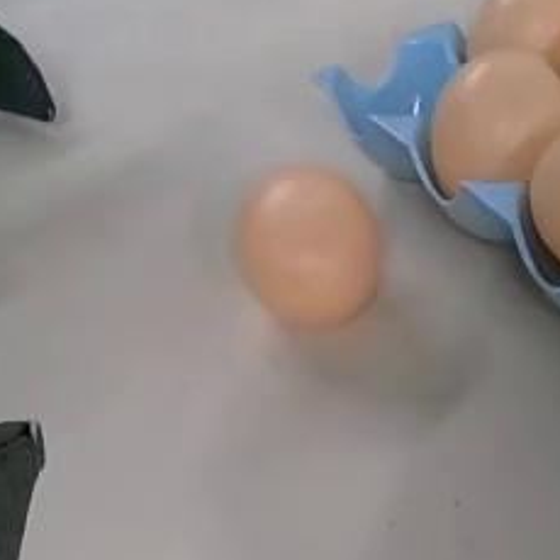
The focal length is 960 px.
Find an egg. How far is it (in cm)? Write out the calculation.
Position in the image: (312, 247)
Opposite edges: (308, 166), (308, 332)
Apparent size = 332 - 166 = 166 px
Real size ≈ 4.5 cm
Depth = focal length × real size / apparent size = 960 × 4.5 / 166 = 26.0 cm
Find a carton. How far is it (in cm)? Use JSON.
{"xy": [390, 96], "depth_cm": 32.0}
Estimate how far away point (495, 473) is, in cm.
22.9
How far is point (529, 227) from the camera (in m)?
0.253
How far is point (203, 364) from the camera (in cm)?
26.3
